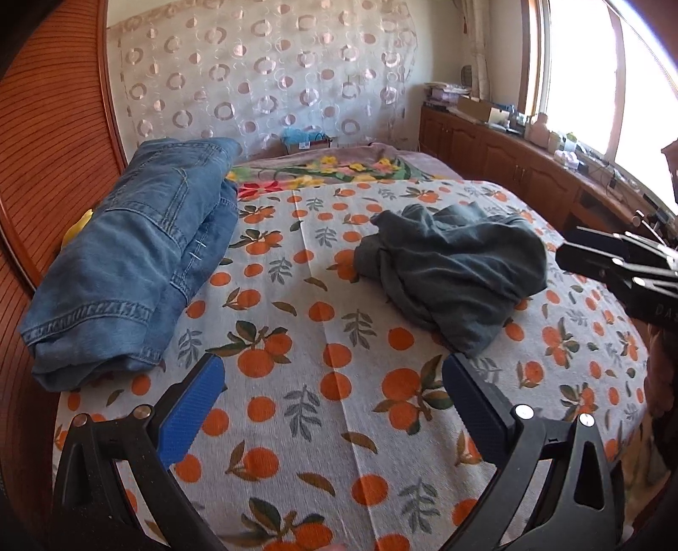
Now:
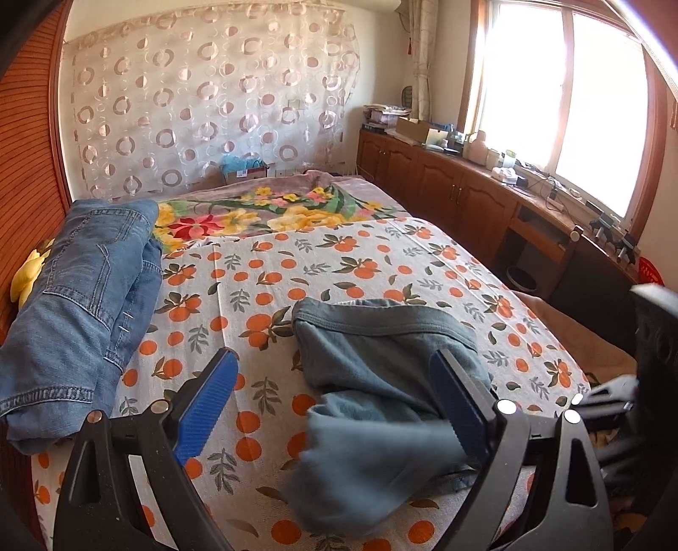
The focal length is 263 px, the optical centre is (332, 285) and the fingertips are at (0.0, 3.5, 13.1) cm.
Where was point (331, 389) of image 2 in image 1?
[431, 322]
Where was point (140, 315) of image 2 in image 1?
[214, 245]
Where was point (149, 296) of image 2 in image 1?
[225, 228]
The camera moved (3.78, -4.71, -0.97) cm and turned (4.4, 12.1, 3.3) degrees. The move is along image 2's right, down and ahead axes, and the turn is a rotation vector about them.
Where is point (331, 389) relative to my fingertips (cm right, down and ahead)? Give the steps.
Same point in image 1: (431, 322)
Lens distortion: too large to triangulate
Depth by eye ≈ 21.1 cm
Right of the camera ≈ -0.1 cm
Down from the camera ≈ 8.9 cm
From the fingertips = (right, down, depth) - fingertips = (-0.1, 8.9, 21.1) - (0.0, 3.5, 13.1) = (-0.1, 5.4, 8.0) cm
If I closed now, would that point be between the fingertips? no
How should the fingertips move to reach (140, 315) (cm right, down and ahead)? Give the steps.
Same point in image 1: (214, 245)
Lens distortion: too large to triangulate
Depth by eye ≈ 22.7 cm
Right of the camera ≈ -20.9 cm
Down from the camera ≈ 3.3 cm
From the fingertips = (right, down, depth) - fingertips = (-20.9, 3.3, 22.7) - (0.0, 3.5, 13.1) = (-20.9, -0.2, 9.6) cm
If I closed now, would that point be between the fingertips? no
